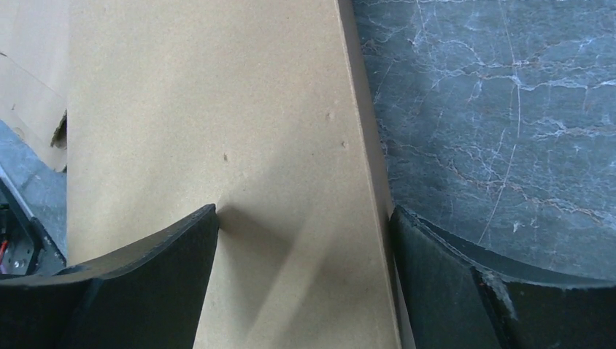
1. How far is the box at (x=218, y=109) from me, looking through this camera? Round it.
Its depth is about 16 cm.
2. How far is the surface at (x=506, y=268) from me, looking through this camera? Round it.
Its depth is about 8 cm.
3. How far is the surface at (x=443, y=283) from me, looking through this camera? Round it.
Its depth is about 9 cm.
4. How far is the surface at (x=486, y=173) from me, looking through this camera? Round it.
Its depth is about 16 cm.
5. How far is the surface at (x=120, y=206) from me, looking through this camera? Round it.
Its depth is about 19 cm.
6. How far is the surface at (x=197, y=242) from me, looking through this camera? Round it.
Its depth is about 12 cm.
